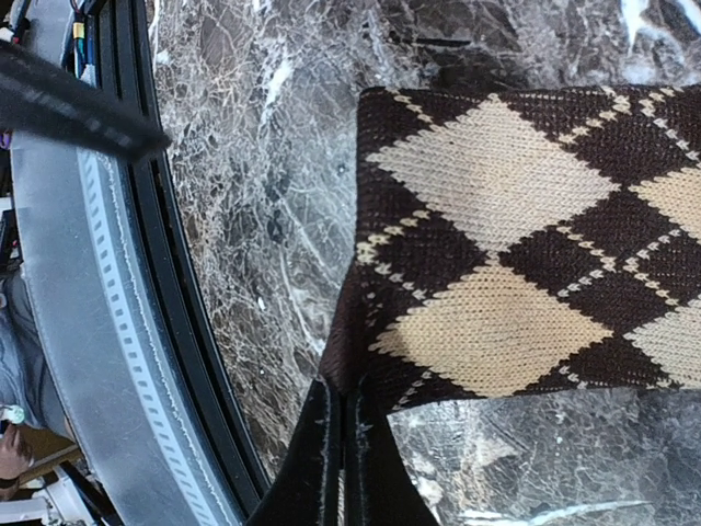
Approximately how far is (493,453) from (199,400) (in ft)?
0.545

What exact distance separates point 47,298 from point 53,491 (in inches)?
24.48

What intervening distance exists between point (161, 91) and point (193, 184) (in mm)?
61

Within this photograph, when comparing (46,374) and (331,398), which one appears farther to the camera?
(46,374)

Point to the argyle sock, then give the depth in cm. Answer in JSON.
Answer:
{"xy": [515, 242], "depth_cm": 7.8}

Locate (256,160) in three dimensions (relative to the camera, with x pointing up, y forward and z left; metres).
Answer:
(0.041, 0.144, 0.033)

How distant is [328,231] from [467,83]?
68 mm

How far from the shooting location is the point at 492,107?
0.075 meters

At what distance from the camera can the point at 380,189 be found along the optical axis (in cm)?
7.9

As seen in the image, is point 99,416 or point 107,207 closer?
point 107,207

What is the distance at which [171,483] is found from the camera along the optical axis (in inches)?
10.30

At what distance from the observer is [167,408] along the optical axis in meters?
0.224

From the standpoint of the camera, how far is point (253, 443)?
18.3 centimetres

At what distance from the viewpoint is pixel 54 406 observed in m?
0.629

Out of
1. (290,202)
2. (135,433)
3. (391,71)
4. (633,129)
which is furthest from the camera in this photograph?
(135,433)

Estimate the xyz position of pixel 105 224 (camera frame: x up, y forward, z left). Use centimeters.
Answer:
(2.8, 22.8, 16.4)

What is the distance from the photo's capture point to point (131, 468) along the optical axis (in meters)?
0.320

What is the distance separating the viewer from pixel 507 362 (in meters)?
0.080
